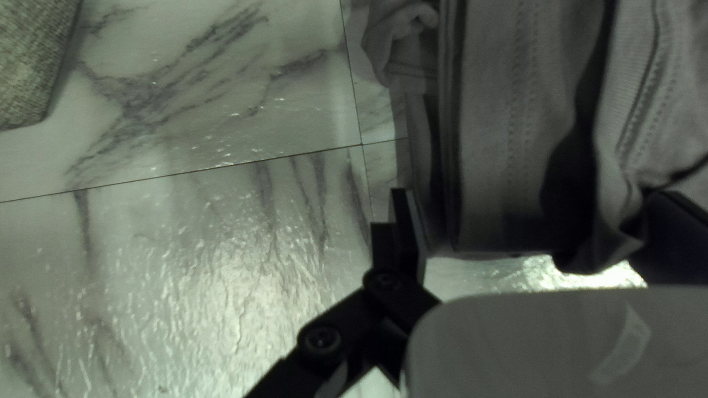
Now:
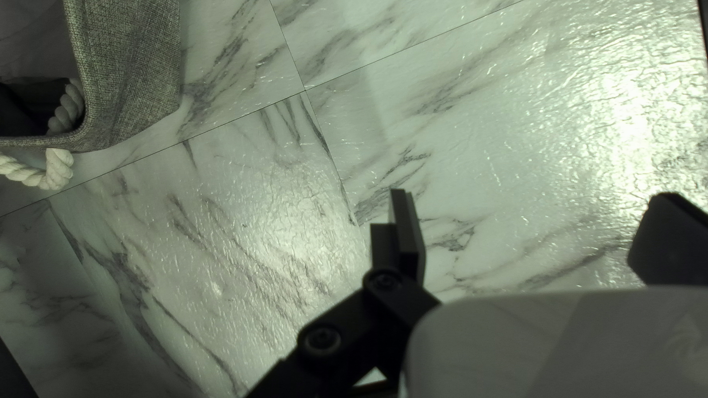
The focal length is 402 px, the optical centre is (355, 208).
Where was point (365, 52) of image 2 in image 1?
hidden
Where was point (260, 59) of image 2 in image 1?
[284, 63]
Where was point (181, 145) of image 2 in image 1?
[70, 198]
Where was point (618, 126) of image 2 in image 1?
out of view
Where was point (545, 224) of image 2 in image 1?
out of view
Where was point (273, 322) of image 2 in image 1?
out of view
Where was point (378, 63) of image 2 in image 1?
hidden
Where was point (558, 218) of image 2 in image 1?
out of view
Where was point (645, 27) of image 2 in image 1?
out of view
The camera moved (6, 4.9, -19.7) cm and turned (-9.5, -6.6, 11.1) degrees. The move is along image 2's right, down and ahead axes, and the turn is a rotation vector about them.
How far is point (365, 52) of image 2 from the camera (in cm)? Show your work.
Same point in image 1: hidden, so can't triangulate
Depth: about 35.0 cm
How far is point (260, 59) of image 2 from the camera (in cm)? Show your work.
Same point in image 1: (284, 63)
Lens distortion: small
Without the rotation = (284, 63) rotated by (9.5, 6.6, -11.1) degrees = (293, -1)
Shift in y = -1 - 59 = -60 px
Pixels from centre = -1 - 208 = -209 px
Depth = (focal length * move down - pixels from centre * move ahead) / shift = (402 * 4.9 - (-209) * (-19.7)) / (-60) = (1969.8 - 4117.3) / (-60) = -2147.5 / (-60) = 35.8 cm
